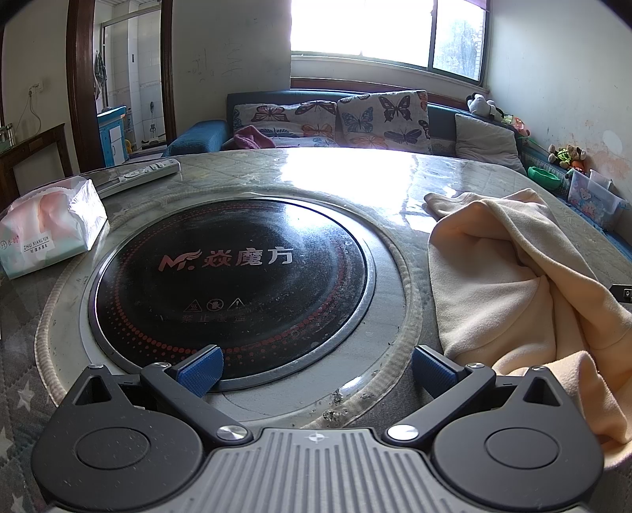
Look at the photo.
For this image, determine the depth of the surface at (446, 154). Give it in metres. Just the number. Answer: 1.815
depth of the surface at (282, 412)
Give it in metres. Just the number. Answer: 0.130
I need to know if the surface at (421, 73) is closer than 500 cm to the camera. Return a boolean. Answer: True
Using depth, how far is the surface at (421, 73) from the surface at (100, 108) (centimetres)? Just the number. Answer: 362.3
